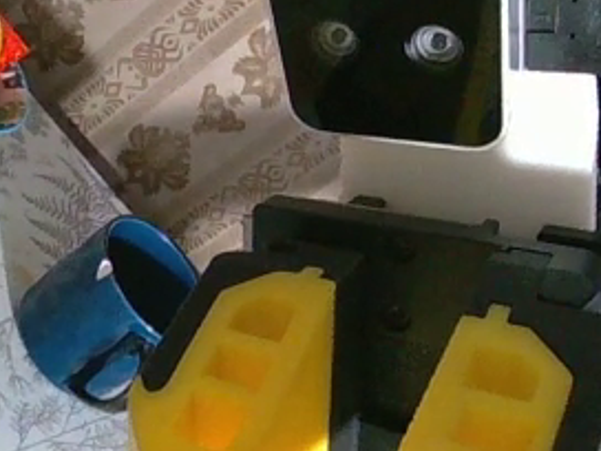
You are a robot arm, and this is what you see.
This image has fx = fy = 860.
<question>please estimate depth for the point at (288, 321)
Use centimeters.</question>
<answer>~15.7 centimeters</answer>
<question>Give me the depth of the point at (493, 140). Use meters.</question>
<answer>~0.163 meters</answer>
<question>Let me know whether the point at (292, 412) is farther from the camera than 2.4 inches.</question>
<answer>yes</answer>
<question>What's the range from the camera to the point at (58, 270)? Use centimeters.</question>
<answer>~50.8 centimeters</answer>
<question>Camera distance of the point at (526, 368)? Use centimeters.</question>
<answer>~14.2 centimeters</answer>
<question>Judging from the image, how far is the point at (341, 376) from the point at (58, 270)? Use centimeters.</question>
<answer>~37.0 centimeters</answer>
